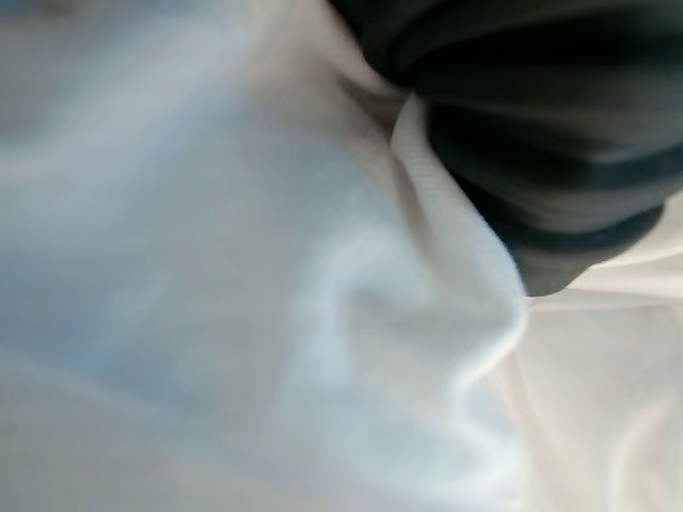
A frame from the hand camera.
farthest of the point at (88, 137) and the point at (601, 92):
The point at (88, 137).
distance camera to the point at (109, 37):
9.2 centimeters.
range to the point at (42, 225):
10.4 centimeters.
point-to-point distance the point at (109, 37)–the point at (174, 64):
1.8 centimeters.
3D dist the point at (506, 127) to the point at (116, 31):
10.6 centimeters.
